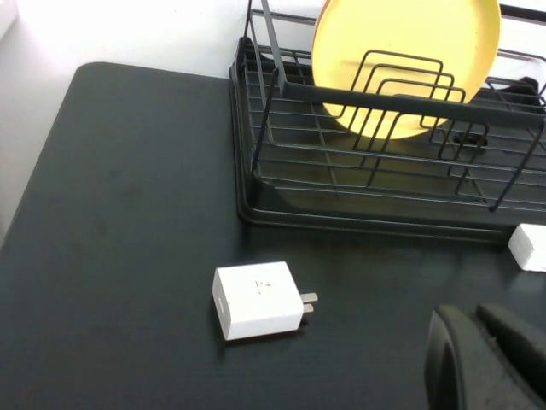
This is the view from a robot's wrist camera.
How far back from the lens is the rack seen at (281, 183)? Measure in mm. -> Maybe 497 mm.
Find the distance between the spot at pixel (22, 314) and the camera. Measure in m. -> It's about 0.357 m away.
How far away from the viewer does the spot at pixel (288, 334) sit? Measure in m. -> Close to 0.382 m.
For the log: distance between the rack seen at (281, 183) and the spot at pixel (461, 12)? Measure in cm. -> It's about 27.5 cm.
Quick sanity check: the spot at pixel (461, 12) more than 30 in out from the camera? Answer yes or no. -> no
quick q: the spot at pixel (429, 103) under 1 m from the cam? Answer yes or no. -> yes
